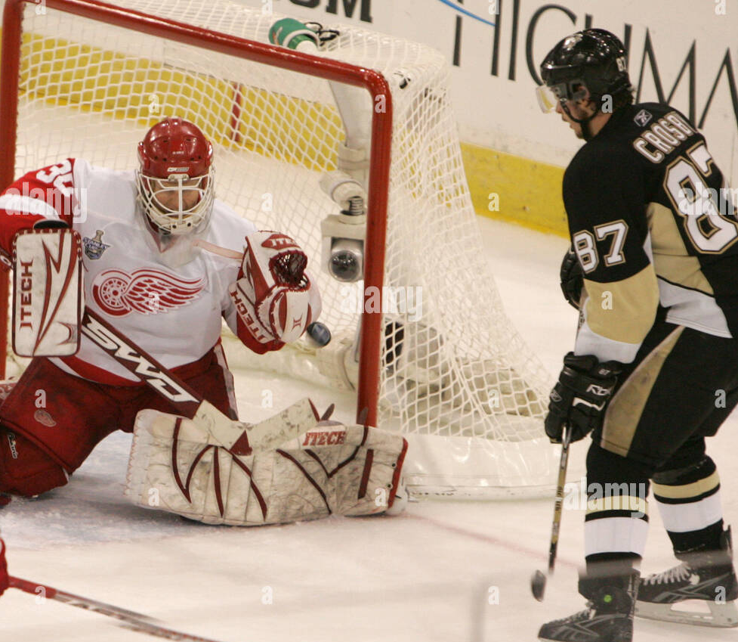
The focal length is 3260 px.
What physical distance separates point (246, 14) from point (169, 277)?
166 centimetres

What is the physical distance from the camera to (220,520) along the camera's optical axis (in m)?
7.46

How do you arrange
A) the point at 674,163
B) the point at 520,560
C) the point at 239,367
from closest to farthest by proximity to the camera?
the point at 674,163 → the point at 520,560 → the point at 239,367

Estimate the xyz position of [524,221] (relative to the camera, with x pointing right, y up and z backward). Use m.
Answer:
(0.61, 0.39, -12.79)

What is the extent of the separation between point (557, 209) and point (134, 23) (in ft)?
15.6

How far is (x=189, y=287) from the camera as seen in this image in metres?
7.51

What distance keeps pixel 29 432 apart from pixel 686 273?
1.83 m

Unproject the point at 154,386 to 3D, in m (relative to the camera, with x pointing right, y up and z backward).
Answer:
(-0.49, -0.15, -7.49)

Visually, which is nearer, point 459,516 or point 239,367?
point 459,516

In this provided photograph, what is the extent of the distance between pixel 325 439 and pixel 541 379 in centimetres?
131

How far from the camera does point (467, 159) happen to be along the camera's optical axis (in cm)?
1279

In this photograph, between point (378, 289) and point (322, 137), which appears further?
point (322, 137)

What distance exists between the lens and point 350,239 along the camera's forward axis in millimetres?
8298

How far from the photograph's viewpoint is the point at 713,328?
631cm

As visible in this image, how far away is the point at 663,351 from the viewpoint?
6306 mm

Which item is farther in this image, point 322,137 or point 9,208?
point 322,137

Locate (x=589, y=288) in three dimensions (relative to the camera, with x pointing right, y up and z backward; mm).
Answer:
(418, 62, -6175)

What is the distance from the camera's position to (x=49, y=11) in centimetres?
840

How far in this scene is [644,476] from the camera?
250 inches

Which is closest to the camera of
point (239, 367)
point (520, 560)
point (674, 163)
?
point (674, 163)

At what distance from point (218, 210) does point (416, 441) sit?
99 cm

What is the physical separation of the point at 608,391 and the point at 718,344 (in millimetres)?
261

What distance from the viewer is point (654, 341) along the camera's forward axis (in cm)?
634
